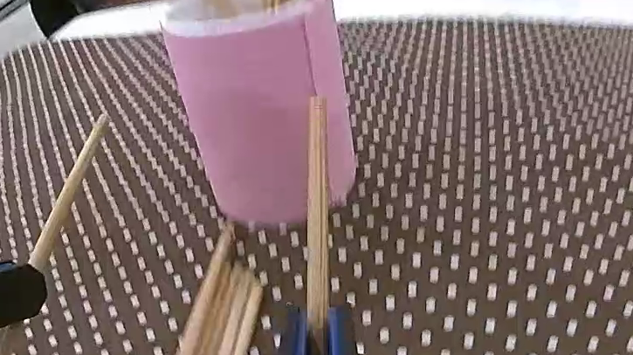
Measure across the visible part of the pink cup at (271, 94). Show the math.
Real span ≈ 7.4 cm
Opposite edges: (186, 109), (344, 83)
Span in pixels = sqrt((344 - 186)^2 + (109 - 83)^2) = 160 px
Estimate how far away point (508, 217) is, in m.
0.252
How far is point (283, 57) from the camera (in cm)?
21.9
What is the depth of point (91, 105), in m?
0.418
